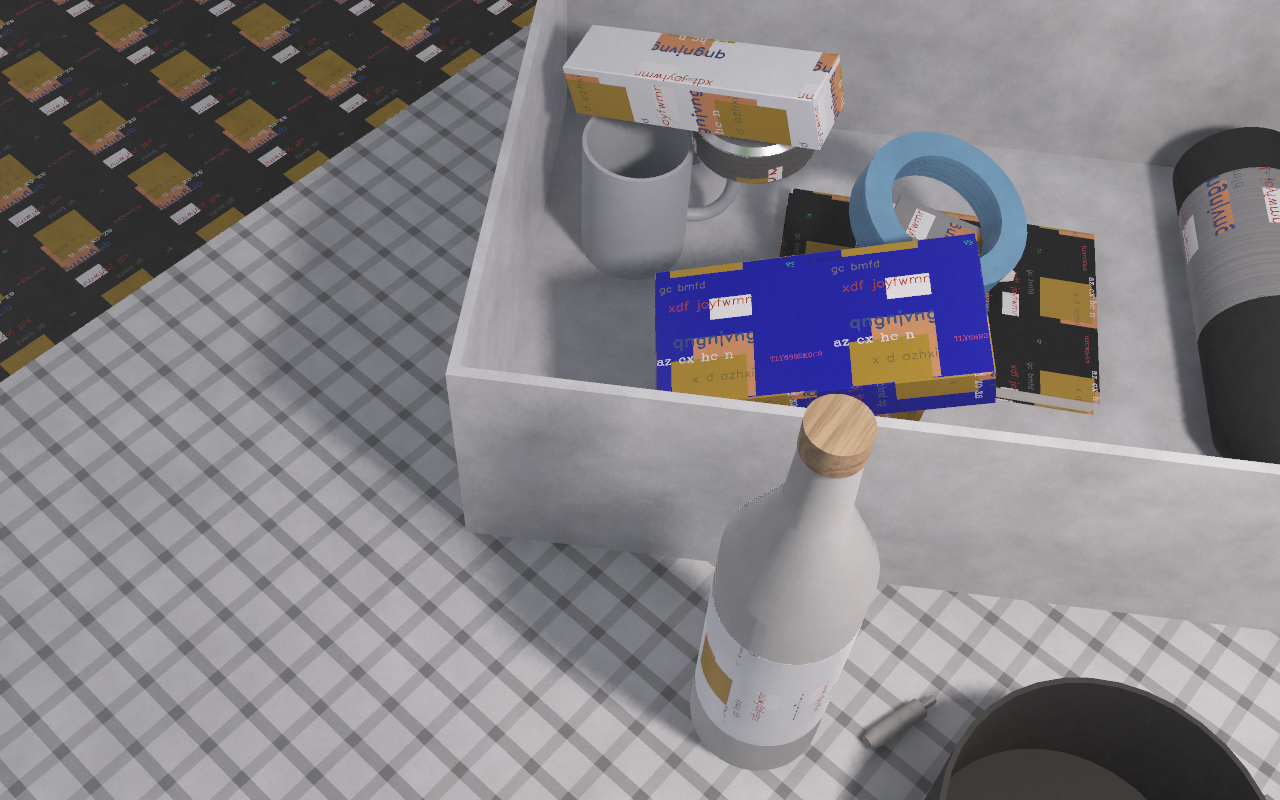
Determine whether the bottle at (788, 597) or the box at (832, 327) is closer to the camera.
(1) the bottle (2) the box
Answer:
1
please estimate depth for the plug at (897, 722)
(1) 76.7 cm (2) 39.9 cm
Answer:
1
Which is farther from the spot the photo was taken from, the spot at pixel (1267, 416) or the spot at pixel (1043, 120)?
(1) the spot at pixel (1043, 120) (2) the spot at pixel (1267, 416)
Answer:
1
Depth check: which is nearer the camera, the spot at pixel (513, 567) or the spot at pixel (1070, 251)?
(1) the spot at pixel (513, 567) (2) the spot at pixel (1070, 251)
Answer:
1
